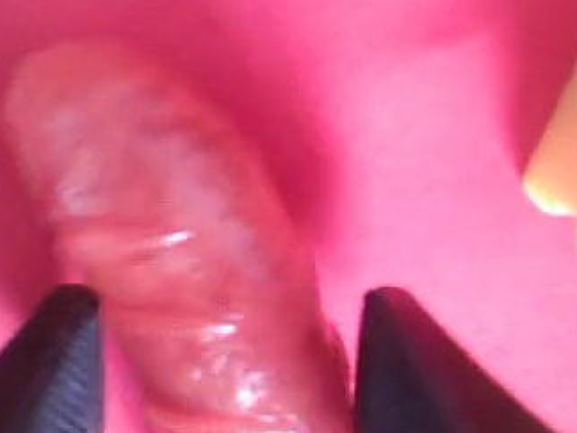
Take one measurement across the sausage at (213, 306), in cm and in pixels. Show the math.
Real span ~ 2.8 cm
Opposite edges: (119, 346), (312, 265)
Apparent span = sqrt((312 - 119)**2 + (346 - 265)**2) = 209 px
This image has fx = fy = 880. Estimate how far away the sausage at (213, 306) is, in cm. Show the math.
Depth = focal length * real span / apparent span = 880 * 2.8 / 209 = 11.8 cm
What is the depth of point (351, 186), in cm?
12.9
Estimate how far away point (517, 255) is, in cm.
13.7
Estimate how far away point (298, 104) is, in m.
0.123
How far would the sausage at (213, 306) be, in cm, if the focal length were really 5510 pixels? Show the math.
Depth = focal length * real span / apparent span = 5510 * 2.8 / 209 = 73.8 cm
